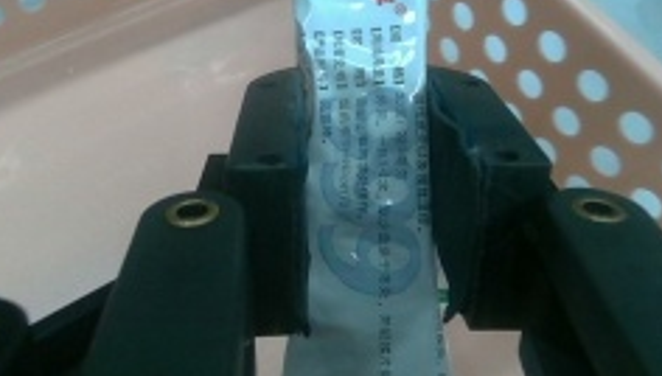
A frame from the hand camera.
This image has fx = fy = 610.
Prompt: Which of point (447, 94) or point (646, 88) is the shorter distance from the camera? Tell me briefly.
Response: Point (447, 94) is closer to the camera.

Prompt: What distance is point (396, 77) from the camera at? Give it in mm. Tell me briefly.
Response: The camera is 91 mm from point (396, 77).

Prompt: Which is closer to where the photo was taken from, point (35, 209) or the tube located at (368, 60)? Tell me briefly.
Response: The tube located at (368, 60) is nearer.

Prompt: Which is closer: point (194, 259), point (422, 304)? Tell me briefly.
Response: Point (194, 259) is closest.

Prompt: Any idea how far point (422, 304) is from the tube located at (368, 60)? Give it in mm. Tell me briefly.
Response: Around 37 mm, point to point.

